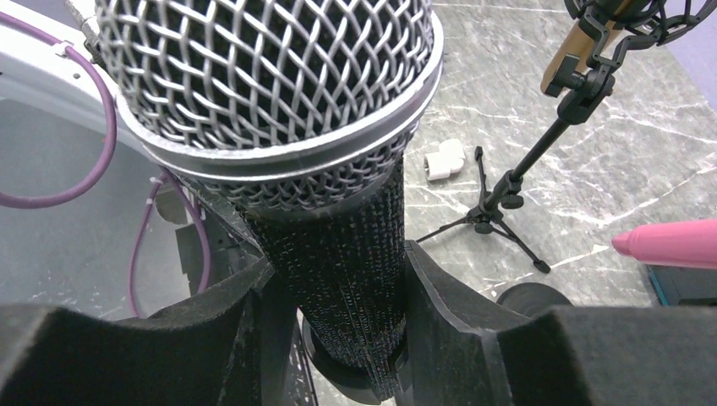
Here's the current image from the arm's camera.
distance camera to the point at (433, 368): 7.6 cm
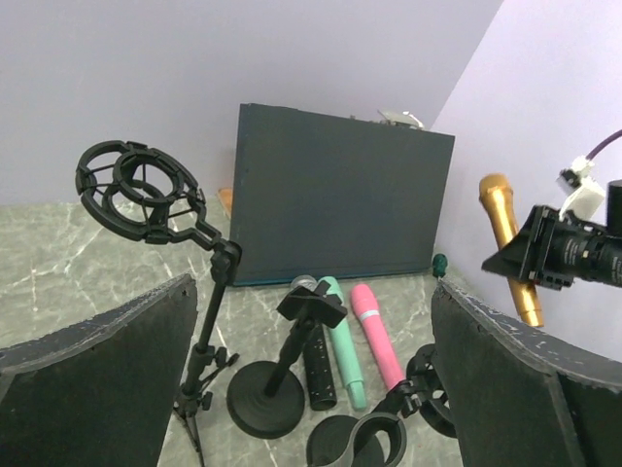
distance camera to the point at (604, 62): 72.8 cm
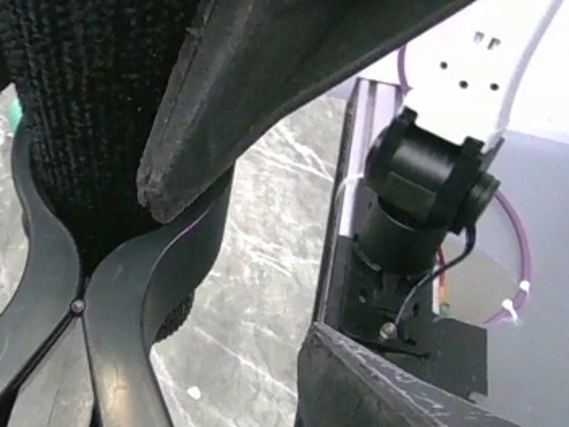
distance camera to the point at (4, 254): 54.2 cm
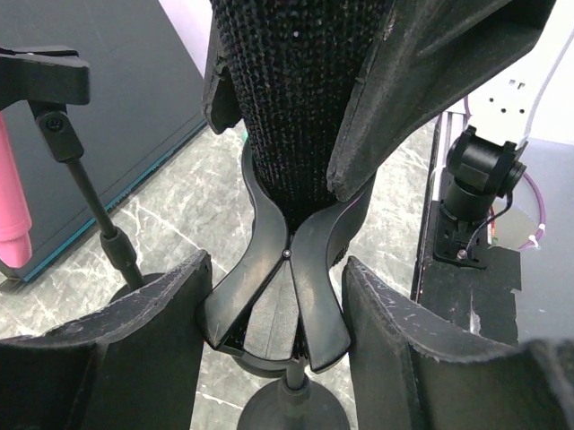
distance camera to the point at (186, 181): 63.2 cm
